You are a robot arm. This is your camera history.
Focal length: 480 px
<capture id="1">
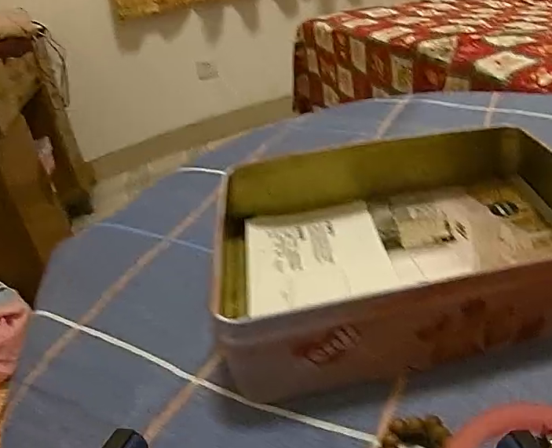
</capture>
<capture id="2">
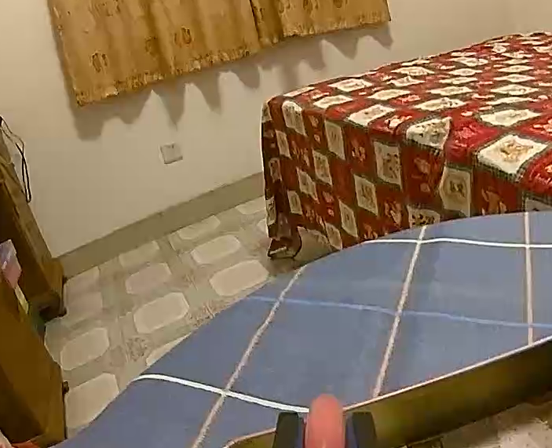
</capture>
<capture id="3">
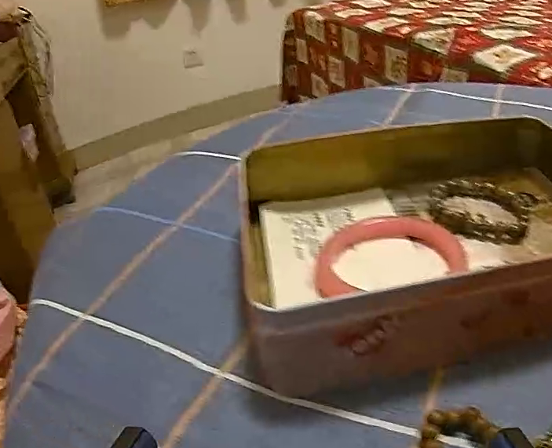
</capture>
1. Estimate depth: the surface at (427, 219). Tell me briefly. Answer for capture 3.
I'd estimate 11.2in.
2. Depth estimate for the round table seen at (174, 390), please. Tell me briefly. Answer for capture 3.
That's 7.8in.
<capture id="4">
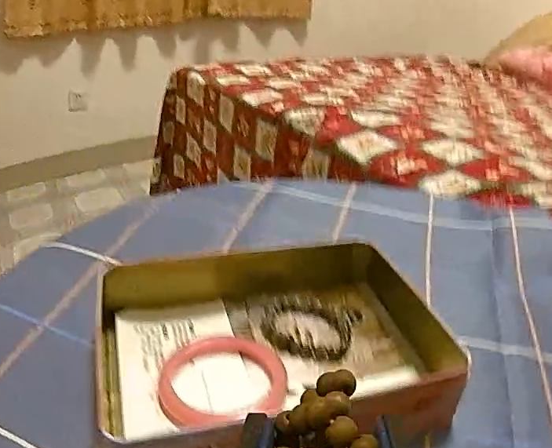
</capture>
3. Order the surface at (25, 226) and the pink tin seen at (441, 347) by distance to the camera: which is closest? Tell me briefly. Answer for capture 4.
the pink tin seen at (441, 347)
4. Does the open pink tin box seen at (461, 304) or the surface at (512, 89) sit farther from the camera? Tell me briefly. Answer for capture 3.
It's the surface at (512, 89).
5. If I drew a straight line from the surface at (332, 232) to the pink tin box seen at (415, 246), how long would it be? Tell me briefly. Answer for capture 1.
2.2in or so.
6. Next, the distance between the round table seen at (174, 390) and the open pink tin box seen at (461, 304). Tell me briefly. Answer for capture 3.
Somewhere around 4.9in.
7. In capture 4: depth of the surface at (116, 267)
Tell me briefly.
12.6in from the camera.
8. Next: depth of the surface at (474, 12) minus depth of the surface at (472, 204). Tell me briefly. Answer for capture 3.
By about 28.1in.
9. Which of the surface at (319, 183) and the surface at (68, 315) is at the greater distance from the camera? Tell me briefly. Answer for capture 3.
The surface at (319, 183) is further.
